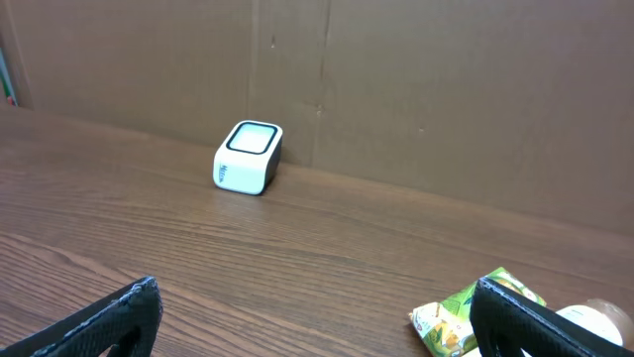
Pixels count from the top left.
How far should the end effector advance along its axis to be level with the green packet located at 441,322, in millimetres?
Roughly 128 millimetres ahead of the tips.
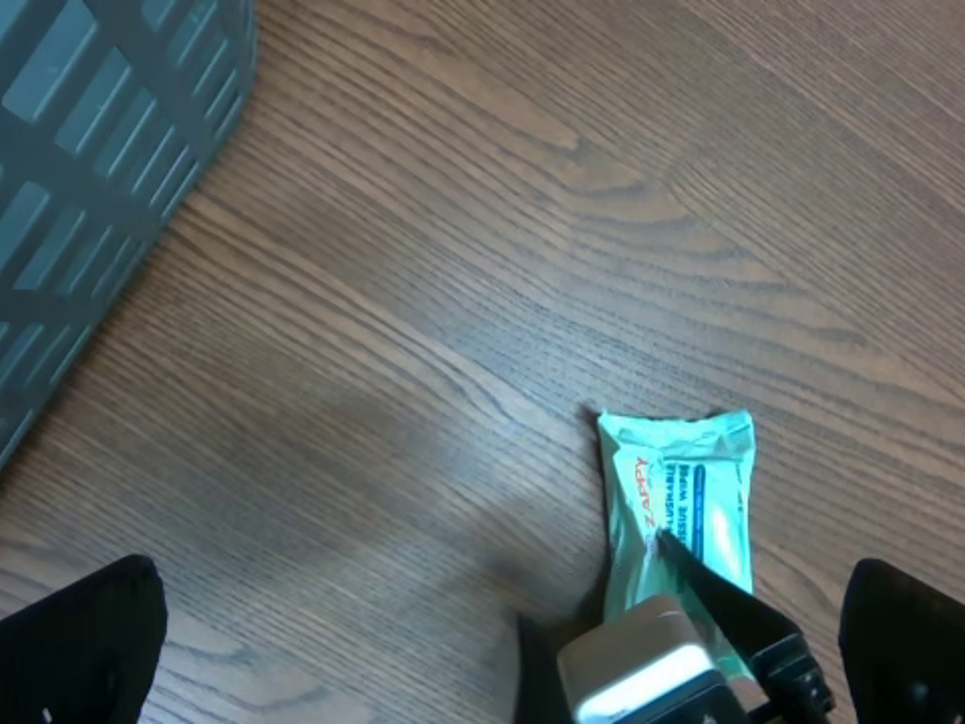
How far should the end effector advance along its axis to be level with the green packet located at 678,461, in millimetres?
Roughly 184 millimetres ahead of the tips.
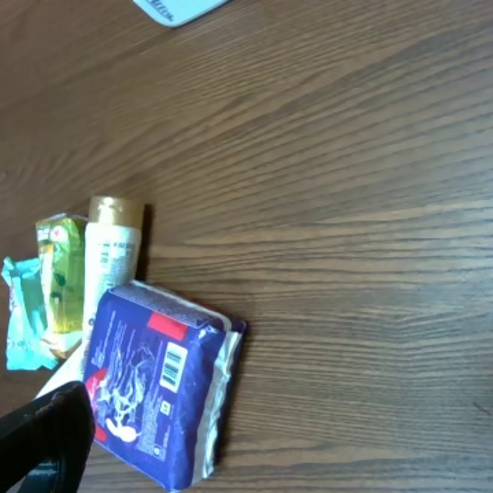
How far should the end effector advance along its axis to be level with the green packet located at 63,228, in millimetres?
Roughly 312 millimetres ahead of the tips.
